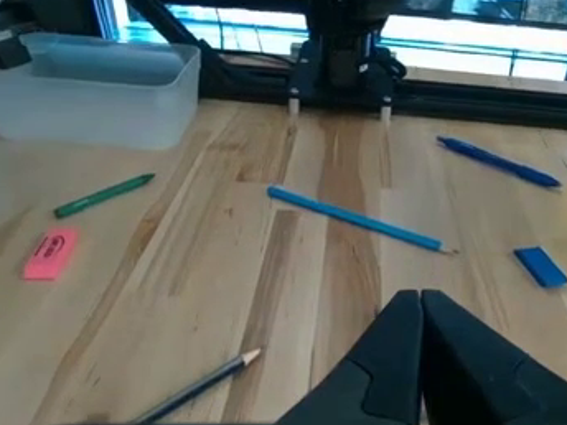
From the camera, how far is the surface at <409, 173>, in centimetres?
51.9 cm

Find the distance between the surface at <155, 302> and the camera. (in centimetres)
37.3 cm

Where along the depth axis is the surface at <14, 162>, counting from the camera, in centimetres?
52.9 cm

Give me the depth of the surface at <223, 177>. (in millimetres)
511 mm

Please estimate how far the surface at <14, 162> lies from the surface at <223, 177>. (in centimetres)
18.7 cm

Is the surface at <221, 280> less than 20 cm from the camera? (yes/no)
no

